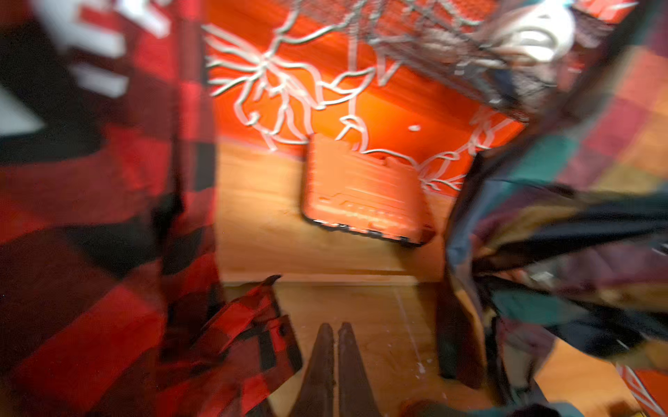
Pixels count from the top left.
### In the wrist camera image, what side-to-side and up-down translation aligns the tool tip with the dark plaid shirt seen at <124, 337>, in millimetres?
95 mm to the left, then 9 mm down.

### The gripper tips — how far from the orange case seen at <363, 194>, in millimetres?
~349 mm.

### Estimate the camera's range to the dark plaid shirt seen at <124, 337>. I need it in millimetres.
~103 mm.

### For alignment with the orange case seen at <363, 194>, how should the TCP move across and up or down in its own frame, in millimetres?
47 mm to the right, then 98 mm down.

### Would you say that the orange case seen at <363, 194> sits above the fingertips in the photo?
Yes.

